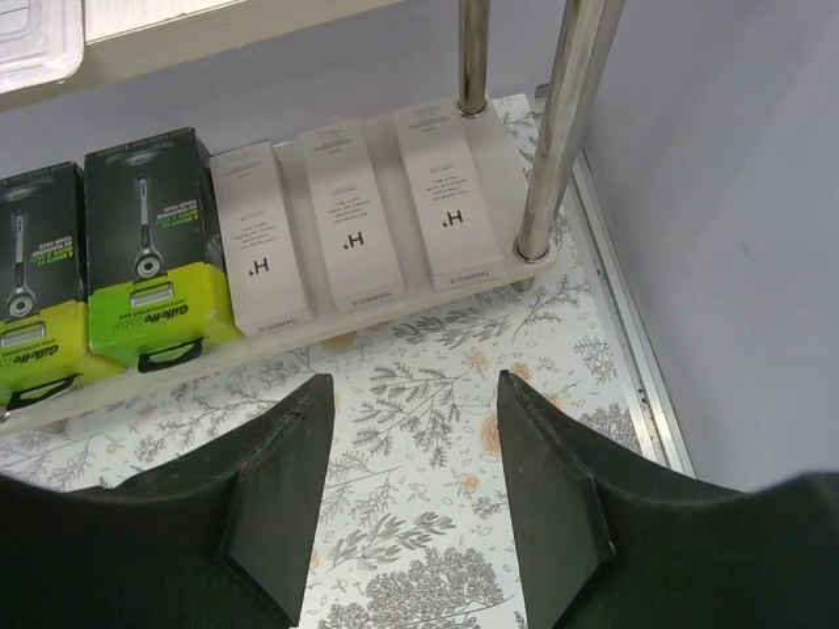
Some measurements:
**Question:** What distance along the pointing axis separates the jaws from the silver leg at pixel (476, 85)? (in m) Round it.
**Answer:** About 0.37 m.

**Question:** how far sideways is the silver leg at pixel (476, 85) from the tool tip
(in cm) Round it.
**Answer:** Right by 5 cm.

